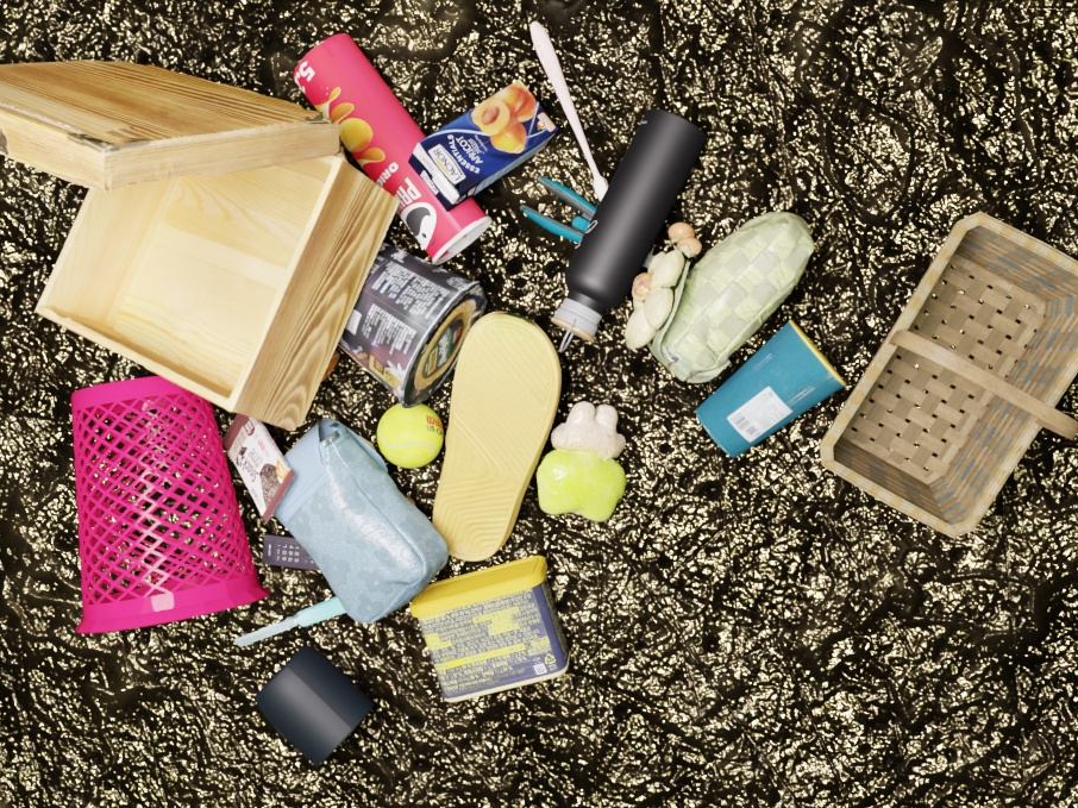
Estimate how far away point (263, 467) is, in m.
1.062
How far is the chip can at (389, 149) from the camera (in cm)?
103.1
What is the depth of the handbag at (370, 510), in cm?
106.3
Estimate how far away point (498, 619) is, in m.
1.042
